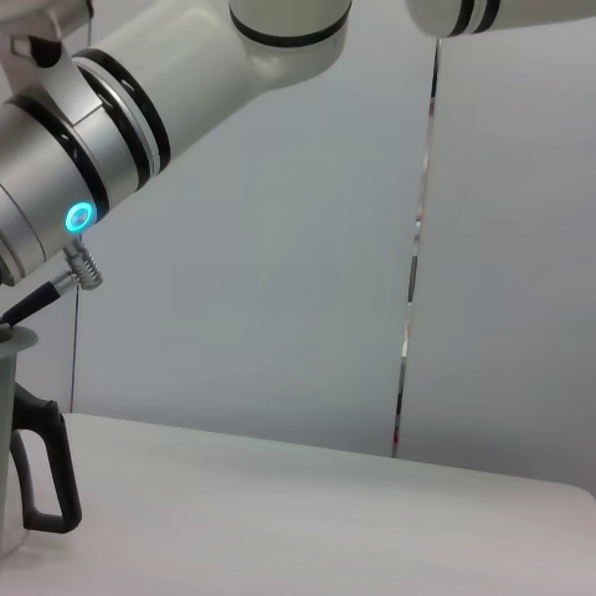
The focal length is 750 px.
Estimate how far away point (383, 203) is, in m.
0.840
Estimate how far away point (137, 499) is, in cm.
64.3
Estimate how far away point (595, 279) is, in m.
0.815
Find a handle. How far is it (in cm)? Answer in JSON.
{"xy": [35, 415], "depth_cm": 50.9}
